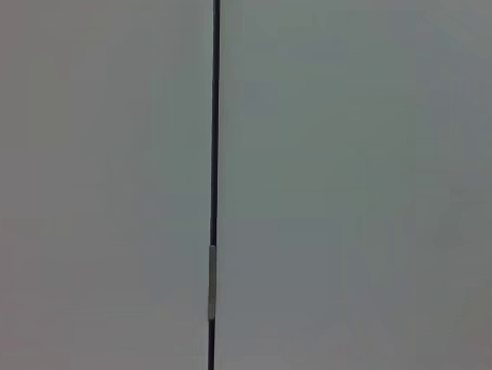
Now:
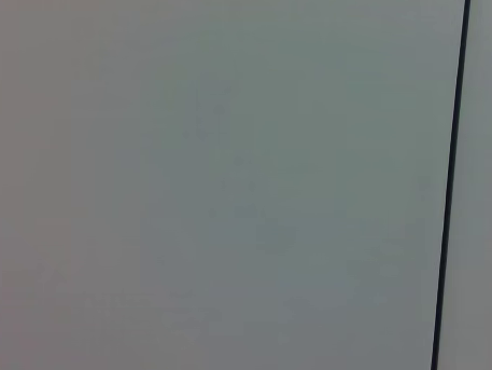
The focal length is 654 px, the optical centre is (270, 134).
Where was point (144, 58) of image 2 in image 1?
out of view
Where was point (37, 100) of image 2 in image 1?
out of view
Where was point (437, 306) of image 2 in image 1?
[212, 164]
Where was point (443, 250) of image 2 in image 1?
[213, 107]
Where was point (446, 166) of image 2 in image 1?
[209, 18]
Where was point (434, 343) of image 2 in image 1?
[211, 201]
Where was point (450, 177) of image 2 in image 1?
[215, 29]
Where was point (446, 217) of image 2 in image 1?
[214, 72]
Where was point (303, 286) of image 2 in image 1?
[68, 162]
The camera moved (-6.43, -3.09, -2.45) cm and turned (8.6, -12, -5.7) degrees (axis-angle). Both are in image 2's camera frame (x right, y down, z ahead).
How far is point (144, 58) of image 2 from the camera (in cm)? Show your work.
Match in image 1: out of view, so can't triangulate
Estimated depth ~ 49.2 cm
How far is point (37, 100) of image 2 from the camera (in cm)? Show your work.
Match in image 1: out of view, so can't triangulate
Estimated depth ~ 50.3 cm
